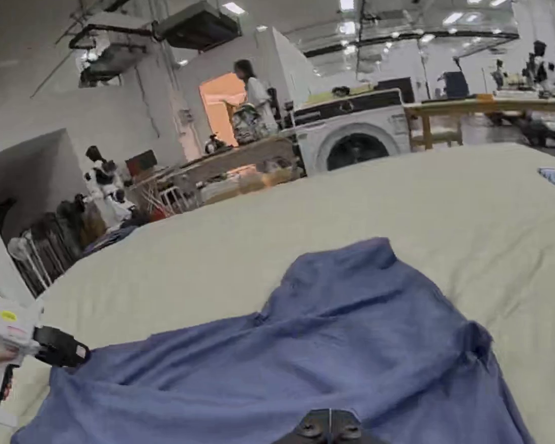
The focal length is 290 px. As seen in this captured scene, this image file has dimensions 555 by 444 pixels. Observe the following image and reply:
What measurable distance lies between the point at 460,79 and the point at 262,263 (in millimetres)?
2027

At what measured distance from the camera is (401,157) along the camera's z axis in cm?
99.7

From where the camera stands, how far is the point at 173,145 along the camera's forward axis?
20.308 ft

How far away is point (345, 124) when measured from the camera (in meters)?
1.479

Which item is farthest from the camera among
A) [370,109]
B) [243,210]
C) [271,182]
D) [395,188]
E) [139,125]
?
[139,125]

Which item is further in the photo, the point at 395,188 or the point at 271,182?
the point at 271,182

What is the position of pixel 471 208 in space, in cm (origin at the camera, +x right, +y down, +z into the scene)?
(35.8, -4.1, 46.2)

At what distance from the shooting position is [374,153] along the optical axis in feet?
5.028

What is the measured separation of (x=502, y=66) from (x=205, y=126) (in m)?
6.710

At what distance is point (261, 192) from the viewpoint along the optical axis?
111.6 centimetres

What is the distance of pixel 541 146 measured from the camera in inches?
107.16

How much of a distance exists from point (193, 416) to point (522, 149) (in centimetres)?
118.9

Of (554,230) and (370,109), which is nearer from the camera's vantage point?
(554,230)

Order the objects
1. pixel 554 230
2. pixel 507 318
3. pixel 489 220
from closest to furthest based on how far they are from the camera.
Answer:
pixel 507 318, pixel 554 230, pixel 489 220

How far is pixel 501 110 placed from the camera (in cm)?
122.5

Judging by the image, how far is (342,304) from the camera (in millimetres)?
316

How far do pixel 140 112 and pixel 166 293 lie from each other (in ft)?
22.008

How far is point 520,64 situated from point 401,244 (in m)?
7.200

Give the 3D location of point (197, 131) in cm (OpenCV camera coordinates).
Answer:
(-194.4, -218.9, 671.4)

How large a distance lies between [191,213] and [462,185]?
1.011 meters

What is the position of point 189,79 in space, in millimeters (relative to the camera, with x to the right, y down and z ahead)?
(-2143, -3411, 6310)

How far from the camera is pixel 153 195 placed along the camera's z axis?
4829mm

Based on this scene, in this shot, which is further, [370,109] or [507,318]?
[370,109]
